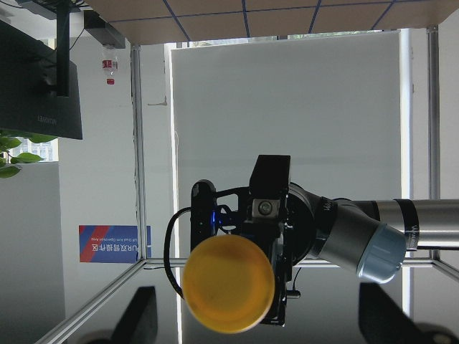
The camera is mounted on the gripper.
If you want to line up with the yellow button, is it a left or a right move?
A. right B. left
B
